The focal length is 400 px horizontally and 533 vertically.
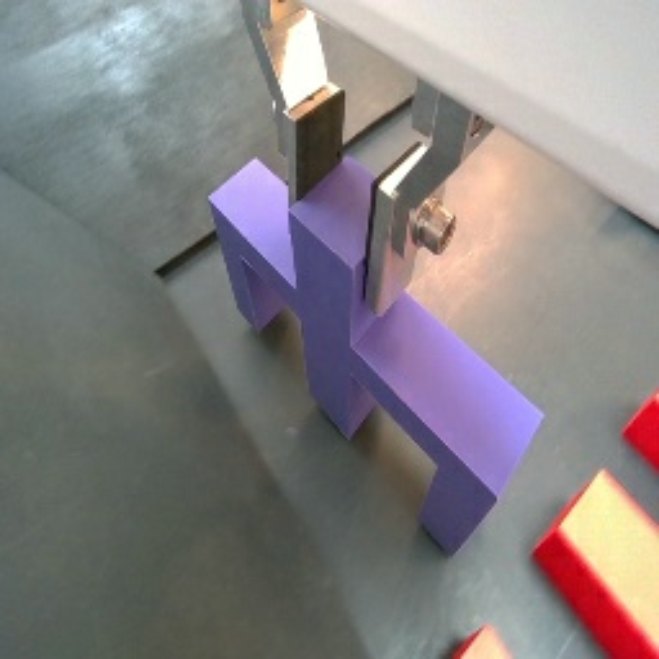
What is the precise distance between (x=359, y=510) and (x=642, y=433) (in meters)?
0.143

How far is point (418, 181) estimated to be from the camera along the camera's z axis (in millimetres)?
109

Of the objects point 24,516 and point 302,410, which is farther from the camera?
point 302,410

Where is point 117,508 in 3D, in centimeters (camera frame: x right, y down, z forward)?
(-6.9, 4.5, 13.5)

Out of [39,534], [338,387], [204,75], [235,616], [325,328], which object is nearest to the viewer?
[39,534]

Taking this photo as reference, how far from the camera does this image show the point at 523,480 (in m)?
0.200

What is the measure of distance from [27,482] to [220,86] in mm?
228

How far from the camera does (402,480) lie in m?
0.204

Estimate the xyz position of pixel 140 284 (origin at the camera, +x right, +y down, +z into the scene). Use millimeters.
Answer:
(-109, -22, 242)

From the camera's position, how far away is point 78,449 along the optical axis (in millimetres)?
141

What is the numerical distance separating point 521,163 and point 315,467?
0.238m

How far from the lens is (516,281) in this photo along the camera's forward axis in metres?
0.256

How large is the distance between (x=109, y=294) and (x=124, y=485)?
101 millimetres

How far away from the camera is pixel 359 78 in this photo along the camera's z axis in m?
0.320

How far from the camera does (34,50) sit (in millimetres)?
241

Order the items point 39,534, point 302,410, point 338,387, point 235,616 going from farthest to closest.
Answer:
point 302,410 > point 338,387 > point 235,616 > point 39,534

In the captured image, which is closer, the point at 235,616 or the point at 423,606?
the point at 235,616

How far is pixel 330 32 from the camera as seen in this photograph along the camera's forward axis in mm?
309

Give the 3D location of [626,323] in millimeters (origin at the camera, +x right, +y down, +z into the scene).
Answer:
(182, -4, 238)

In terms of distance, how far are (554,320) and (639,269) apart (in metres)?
0.069

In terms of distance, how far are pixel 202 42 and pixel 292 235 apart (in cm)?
18.5

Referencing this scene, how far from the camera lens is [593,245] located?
0.267 meters
